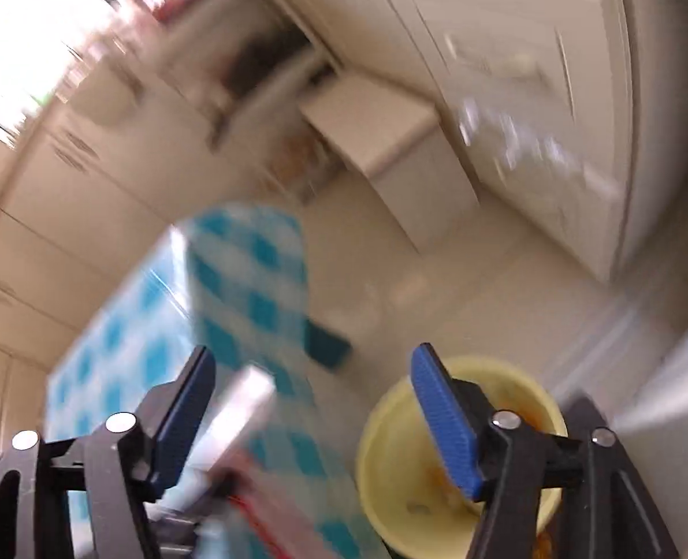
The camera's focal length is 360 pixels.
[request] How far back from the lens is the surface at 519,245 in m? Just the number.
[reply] 0.637
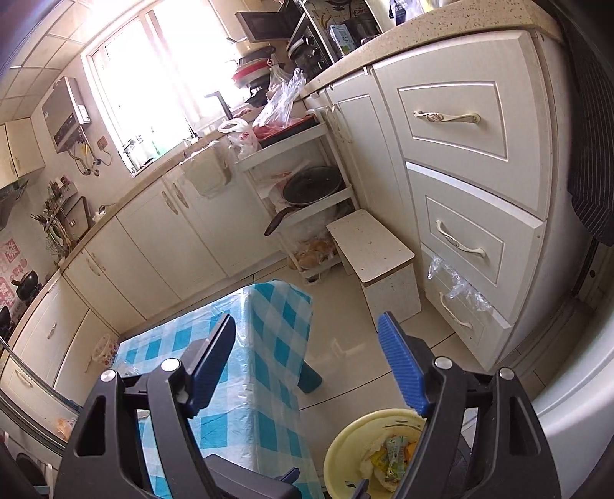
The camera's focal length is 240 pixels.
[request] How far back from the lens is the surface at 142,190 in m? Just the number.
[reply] 0.927
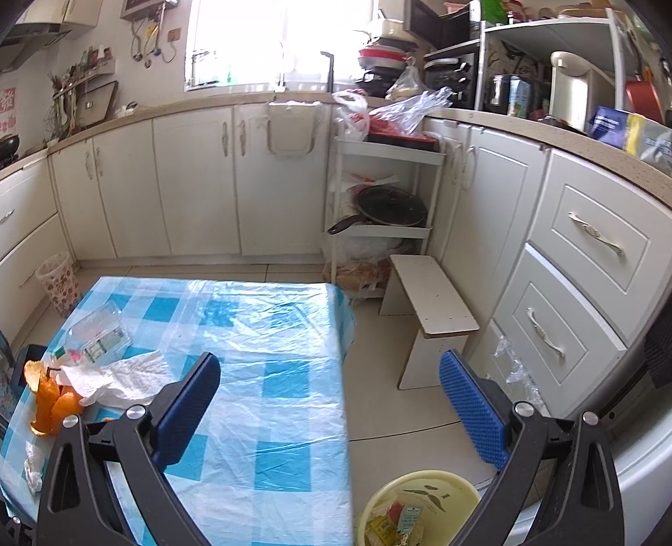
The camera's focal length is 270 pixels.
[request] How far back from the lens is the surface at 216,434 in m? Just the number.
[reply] 0.232
